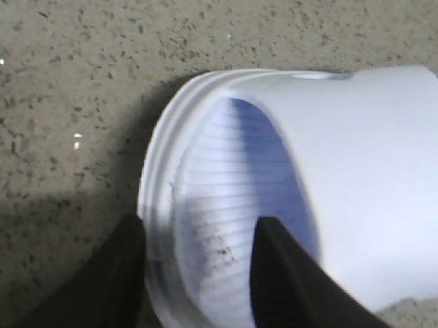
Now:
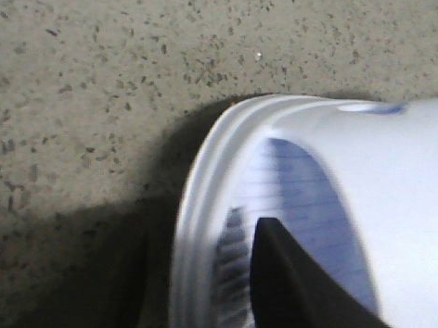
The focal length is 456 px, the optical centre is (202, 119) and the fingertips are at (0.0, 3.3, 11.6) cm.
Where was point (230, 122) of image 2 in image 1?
[194, 87]
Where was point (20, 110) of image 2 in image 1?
[19, 75]
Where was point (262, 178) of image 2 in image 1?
[224, 134]
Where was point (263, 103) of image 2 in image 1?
[226, 73]
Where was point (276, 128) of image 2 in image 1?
[232, 89]
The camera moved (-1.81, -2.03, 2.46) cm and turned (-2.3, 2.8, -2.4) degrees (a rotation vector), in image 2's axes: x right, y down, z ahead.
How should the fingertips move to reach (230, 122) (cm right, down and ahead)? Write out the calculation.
Match in image 1: (194, 87)
Lens distortion: small
Corrected for the turn = (194, 87) rotated by (2.3, -2.8, 2.4) degrees = (173, 68)
Shift in x = 173 − 230 = -57 px
Pixels from centre = 173 − 202 = -29 px
Depth = (focal length × move right − pixels from centre × move ahead) ÷ shift = (456 × (-1.81) − (-29) × 2.46) ÷ (-57) = (-825.36 − (-71.34)) ÷ (-57) = -754.02 ÷ (-57) = 13.2 cm
Right of the camera = (x − centre x) × depth ÷ focal length = (230 − 202) × 13.2 ÷ 456 = 0.8 cm
Down from the camera = (y − centre y) × depth ÷ focal length = (122 − 119) × 13.2 ÷ 456 = 0.1 cm
From the fingertips = (right, down, depth) − fingertips = (0.8, 0.1, 13.2) − (0.0, 3.3, 11.6) = (0.8, -3.2, 1.6) cm
Between the fingers? no
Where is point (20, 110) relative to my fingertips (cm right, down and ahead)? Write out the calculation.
Match in image 1: (19, 75)
Lens distortion: small
Corrected for the turn = (19, 75) rotated by (2.3, -2.8, 2.4) degrees = (-6, 47)
Shift in y = 47 − 110 = -63 px
Pixels from centre = 47 − 119 = -72 px
Depth = (focal length × move down − pixels from centre × move ahead) ÷ shift = (456 × (-2.03) − (-72) × 2.46) ÷ (-63) = (-925.68 − (-177.12)) ÷ (-63) = -748.56 ÷ (-63) = 11.9 cm
Right of the camera = (x − centre x) × depth ÷ focal length = (20 − 202) × 11.9 ÷ 456 = -4.7 cm
Down from the camera = (y − centre y) × depth ÷ focal length = (110 − 119) × 11.9 ÷ 456 = -0.2 cm
From the fingertips = (right, down, depth) − fingertips = (-4.7, -0.2, 11.9) − (0.0, 3.3, 11.6) = (-4.7, -3.5, 0.3) cm
Between the fingers? no
